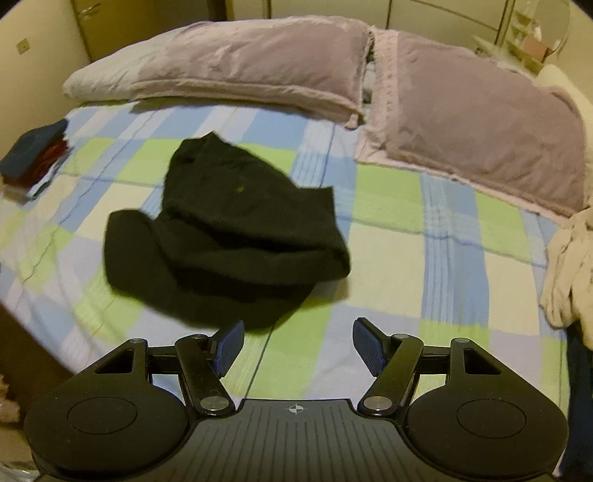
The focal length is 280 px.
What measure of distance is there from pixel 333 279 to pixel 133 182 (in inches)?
21.19

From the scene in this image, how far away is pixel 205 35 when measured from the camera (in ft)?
2.325

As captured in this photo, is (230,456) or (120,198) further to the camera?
(120,198)

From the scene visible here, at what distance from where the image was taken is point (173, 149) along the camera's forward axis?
0.652 meters

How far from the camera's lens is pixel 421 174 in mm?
590

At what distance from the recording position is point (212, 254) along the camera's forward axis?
395 mm

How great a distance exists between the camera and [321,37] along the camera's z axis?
64.3 centimetres

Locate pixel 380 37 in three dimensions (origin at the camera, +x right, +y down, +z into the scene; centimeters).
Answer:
(25.3, -62.1, 64.7)

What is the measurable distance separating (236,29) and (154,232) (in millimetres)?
756

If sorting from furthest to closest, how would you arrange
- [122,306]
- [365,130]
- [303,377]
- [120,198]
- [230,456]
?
[365,130] > [120,198] > [122,306] > [303,377] > [230,456]

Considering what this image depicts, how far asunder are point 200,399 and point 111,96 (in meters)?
1.213

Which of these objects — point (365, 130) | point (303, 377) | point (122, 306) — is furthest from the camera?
point (365, 130)

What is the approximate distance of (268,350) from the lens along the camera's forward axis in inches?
14.91

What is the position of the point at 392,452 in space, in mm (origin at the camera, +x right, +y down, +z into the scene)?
(19, 40, 40)

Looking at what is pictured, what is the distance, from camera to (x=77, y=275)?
0.442 metres

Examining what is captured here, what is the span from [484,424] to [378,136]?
66.4 centimetres

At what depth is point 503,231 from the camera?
0.503 m

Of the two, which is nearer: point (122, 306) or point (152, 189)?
point (122, 306)

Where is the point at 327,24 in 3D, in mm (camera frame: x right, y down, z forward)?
(96, -680, 666)

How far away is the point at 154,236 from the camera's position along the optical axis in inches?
17.10

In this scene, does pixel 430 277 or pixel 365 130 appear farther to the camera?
pixel 365 130

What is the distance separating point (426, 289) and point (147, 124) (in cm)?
88.5

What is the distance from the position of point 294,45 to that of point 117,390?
2.748 feet
